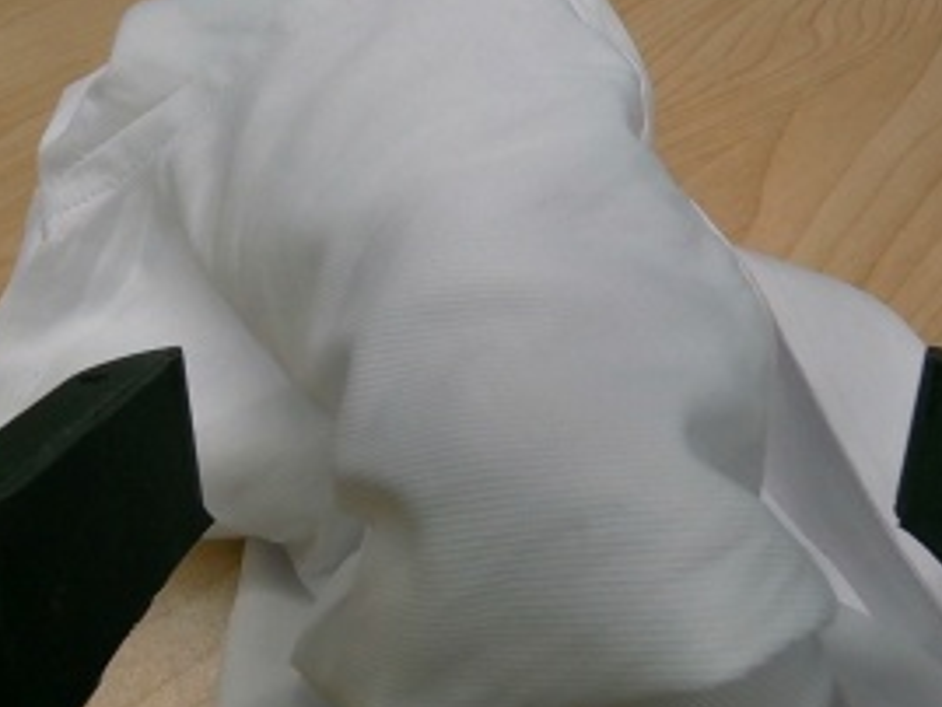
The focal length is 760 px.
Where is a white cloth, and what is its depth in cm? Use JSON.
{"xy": [362, 204], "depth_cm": 9.6}
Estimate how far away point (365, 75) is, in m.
0.112
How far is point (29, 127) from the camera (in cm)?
22.9
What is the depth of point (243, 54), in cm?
13.3
